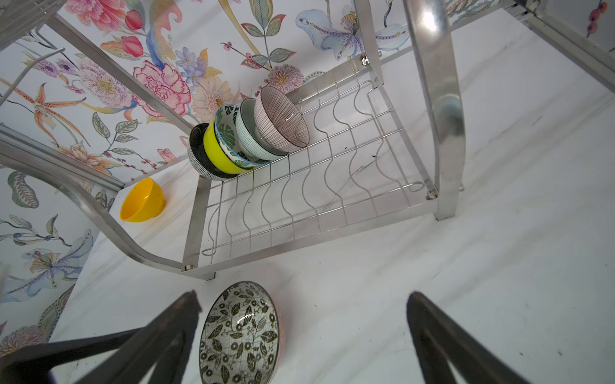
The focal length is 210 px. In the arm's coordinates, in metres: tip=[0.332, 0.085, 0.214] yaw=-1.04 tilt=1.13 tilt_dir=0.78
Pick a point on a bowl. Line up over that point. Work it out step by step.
Bowl: at (274, 106)
Spot straight below the gripper: (378, 324)
Error right in the image ≈ -0.098 m
Error up in the image ≈ 0.308 m
Image right, in the arm's axes = (cos(yaw), sin(yaw)) = (cos(-1.04), sin(-1.04)) = (0.506, -0.862)
Image up, in the arm's axes = (-sin(yaw), cos(yaw)) = (0.862, 0.506)
Move = error right * image right + error up * image up = -0.098 * (0.506, -0.862) + 0.308 * (0.862, 0.506) = (0.216, 0.240) m
Goal = tip + move = (0.332, 0.085) + (0.216, 0.240) = (0.548, 0.325) m
Length of the move = sqrt(0.216^2 + 0.240^2) = 0.323 m
Lined up before the move (within 0.02 m)? 0.323 >= 0.02, so no
